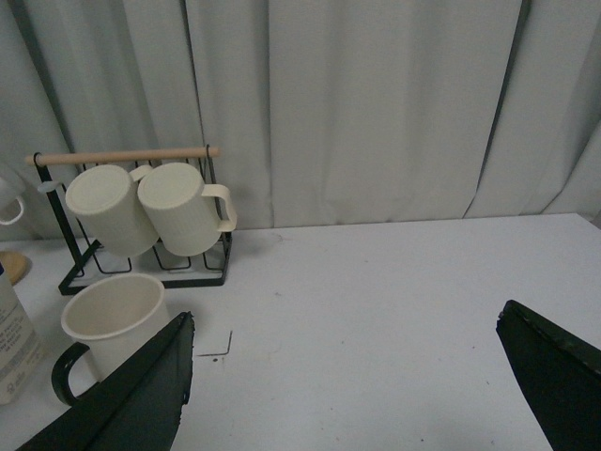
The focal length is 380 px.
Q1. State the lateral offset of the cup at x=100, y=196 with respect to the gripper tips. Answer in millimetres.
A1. left by 236 mm

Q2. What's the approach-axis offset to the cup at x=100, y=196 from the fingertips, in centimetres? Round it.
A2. 31 cm

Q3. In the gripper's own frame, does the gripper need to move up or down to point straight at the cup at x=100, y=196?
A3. down

